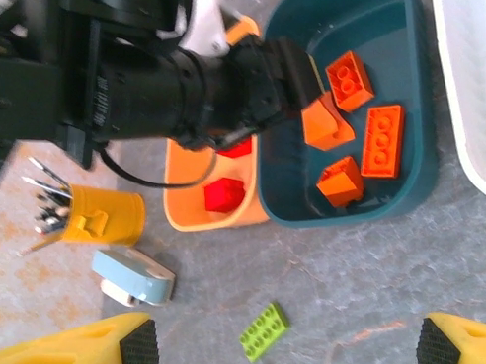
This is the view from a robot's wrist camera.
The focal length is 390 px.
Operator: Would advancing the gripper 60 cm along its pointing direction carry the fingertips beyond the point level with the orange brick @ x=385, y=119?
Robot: Yep.
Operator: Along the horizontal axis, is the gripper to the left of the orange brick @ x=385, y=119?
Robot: Yep.
